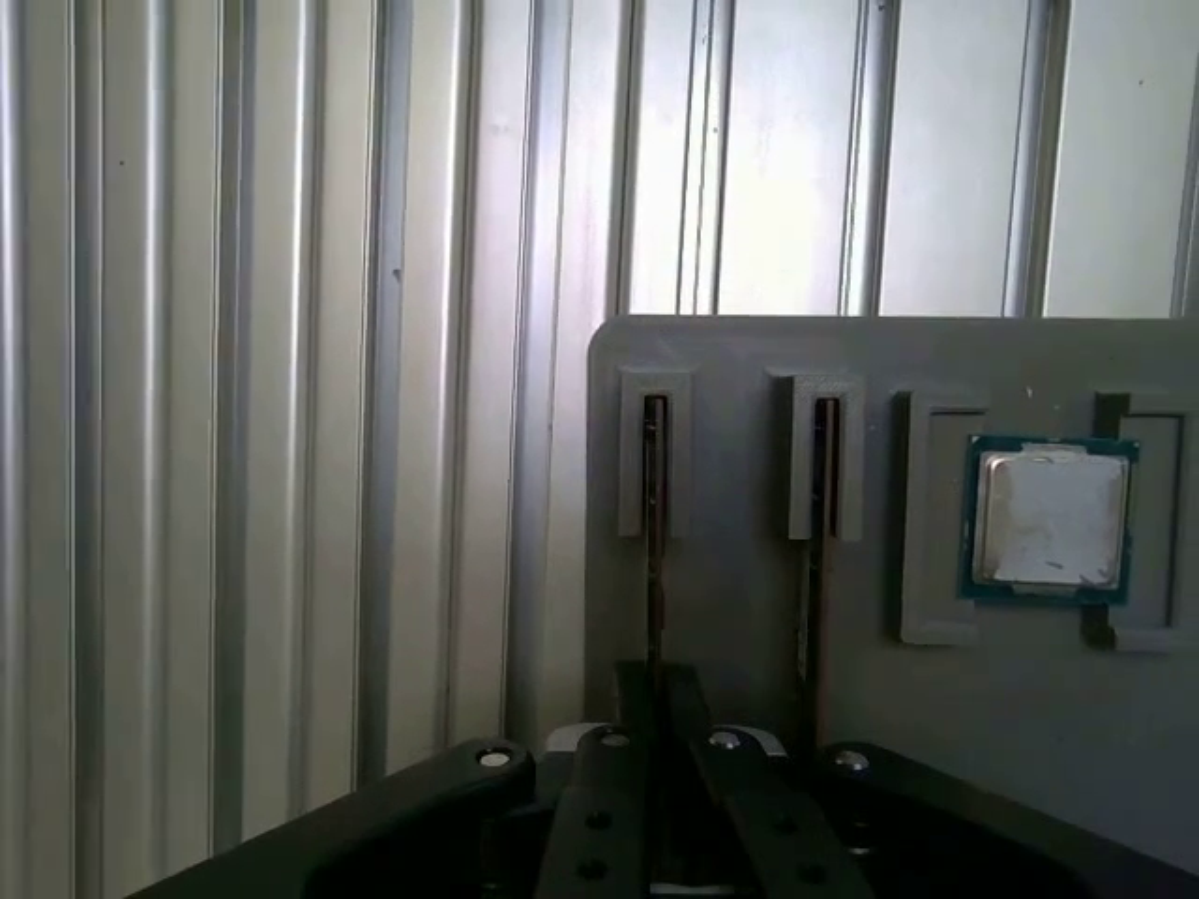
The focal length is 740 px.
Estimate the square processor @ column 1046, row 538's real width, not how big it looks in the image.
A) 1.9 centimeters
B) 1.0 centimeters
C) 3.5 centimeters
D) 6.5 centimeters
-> C
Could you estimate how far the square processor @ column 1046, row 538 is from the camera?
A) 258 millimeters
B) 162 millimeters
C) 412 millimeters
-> B
